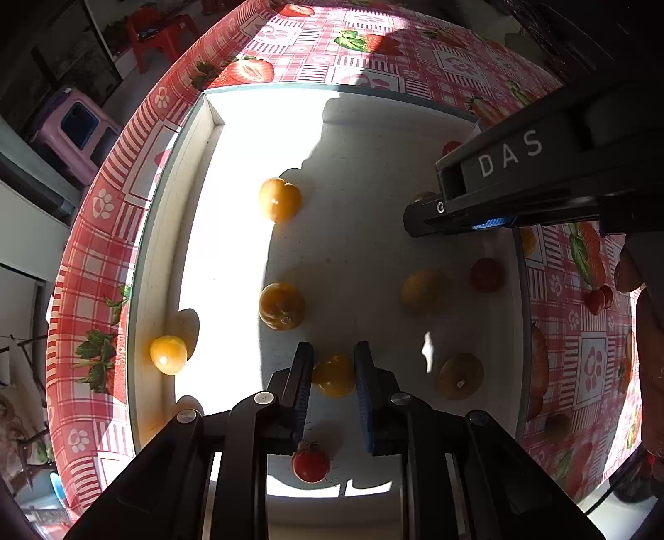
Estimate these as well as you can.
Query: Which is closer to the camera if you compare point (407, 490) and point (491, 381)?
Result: point (407, 490)
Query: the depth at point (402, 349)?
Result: 0.133 m
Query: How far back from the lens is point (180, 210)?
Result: 0.137 m
